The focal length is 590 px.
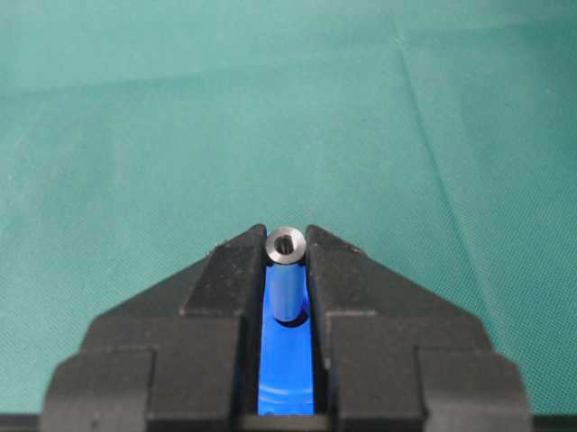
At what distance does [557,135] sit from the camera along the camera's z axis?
29.6 centimetres

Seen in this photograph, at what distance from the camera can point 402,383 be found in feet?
0.258

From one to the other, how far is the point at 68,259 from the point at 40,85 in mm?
111

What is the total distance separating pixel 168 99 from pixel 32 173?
78mm

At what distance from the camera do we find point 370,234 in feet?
0.891

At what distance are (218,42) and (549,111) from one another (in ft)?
0.598

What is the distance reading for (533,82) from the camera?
31.3 cm

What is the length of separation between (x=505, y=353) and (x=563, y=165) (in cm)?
10.4

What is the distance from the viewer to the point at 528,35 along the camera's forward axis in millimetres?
329

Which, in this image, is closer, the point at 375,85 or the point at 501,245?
the point at 501,245

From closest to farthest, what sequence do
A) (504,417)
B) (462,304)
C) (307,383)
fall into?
(504,417), (307,383), (462,304)

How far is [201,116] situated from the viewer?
1.006 feet

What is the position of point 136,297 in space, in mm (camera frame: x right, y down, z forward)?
(-26, 13, 104)

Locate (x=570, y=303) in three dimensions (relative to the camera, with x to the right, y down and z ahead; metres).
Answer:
(0.123, 0.034, 0.253)

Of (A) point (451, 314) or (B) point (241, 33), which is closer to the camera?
(A) point (451, 314)

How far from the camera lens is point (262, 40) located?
1.087 feet

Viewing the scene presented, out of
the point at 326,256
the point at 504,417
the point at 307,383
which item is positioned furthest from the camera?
the point at 307,383

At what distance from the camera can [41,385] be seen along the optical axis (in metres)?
0.241

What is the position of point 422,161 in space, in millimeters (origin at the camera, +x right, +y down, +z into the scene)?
(68, -31, 290)

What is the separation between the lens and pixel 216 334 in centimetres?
9.1

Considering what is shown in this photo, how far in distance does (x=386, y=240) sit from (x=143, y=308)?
186 millimetres

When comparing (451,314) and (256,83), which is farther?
(256,83)

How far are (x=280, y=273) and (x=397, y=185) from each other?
152mm
